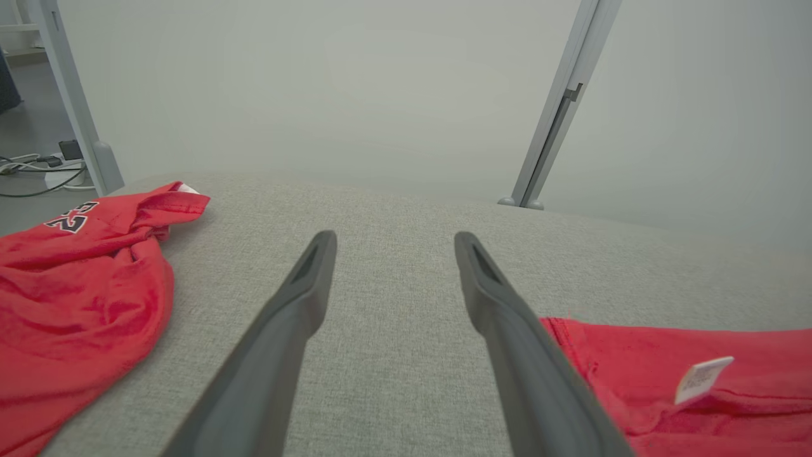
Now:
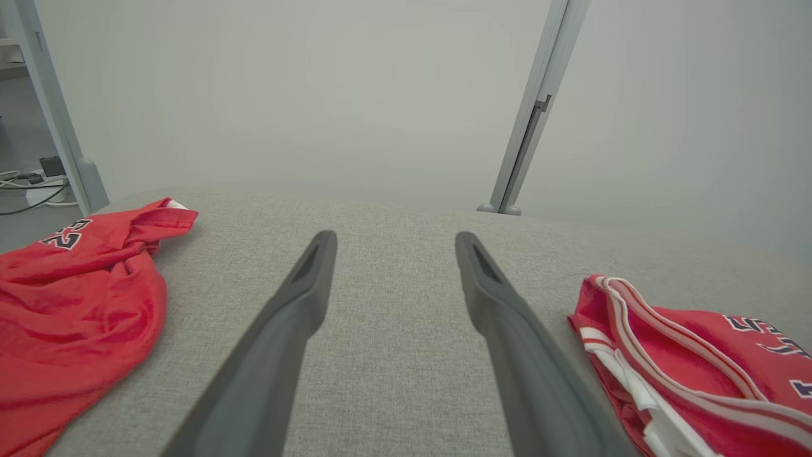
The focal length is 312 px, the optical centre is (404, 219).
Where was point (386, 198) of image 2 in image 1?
[402, 189]
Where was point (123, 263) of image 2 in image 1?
[128, 249]
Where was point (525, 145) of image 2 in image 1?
[551, 136]
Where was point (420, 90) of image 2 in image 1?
[442, 76]
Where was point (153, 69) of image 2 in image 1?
[168, 51]
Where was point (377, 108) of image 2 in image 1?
[397, 94]
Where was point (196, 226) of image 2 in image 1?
[208, 212]
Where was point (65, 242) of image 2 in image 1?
[70, 225]
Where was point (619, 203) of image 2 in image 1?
[648, 201]
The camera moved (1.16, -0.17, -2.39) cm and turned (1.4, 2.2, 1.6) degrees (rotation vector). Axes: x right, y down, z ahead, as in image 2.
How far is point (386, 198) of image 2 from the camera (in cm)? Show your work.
Same point in image 1: (402, 189)
Lens distortion: small
Corrected for the turn = (402, 189) rotated by (-1.4, -2.2, -1.6) degrees = (389, 197)
Shift in x = 389 - 386 = 3 px, too small to triangulate
Depth: about 76.3 cm
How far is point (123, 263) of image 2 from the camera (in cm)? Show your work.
Same point in image 1: (128, 249)
Lens distortion: too large to triangulate
Depth: about 23.5 cm
